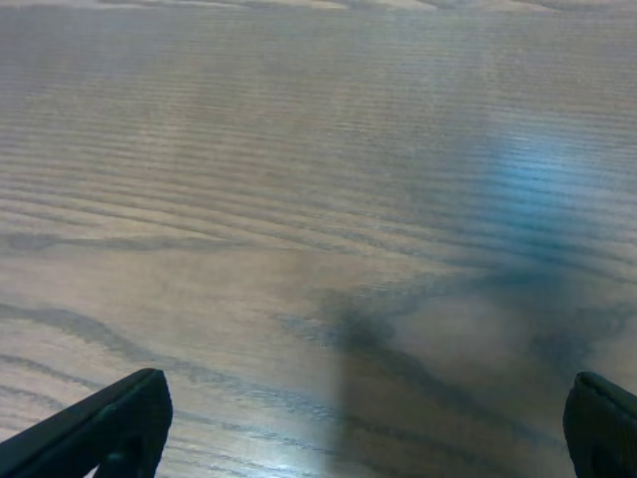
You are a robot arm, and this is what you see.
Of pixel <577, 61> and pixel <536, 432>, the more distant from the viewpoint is pixel <577, 61>.
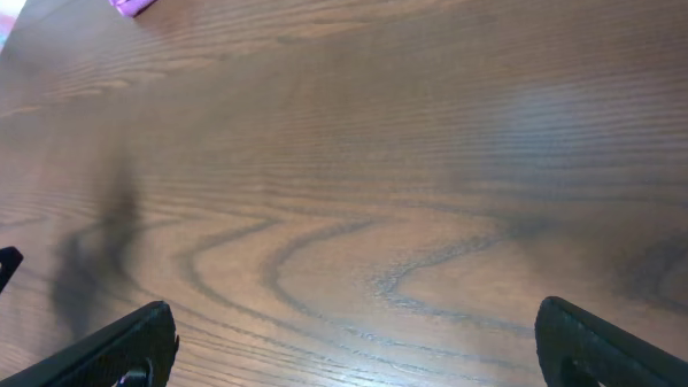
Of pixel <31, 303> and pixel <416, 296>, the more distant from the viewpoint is pixel <31, 303>.
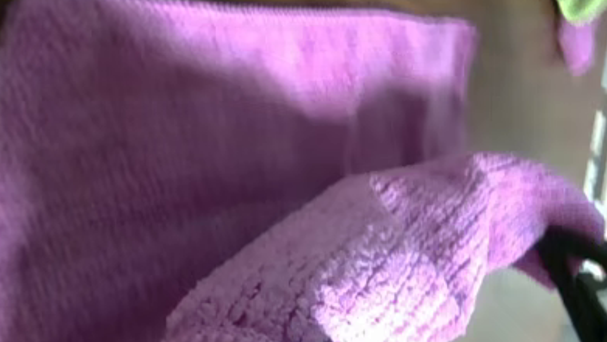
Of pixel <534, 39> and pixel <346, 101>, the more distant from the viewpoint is pixel <534, 39>.
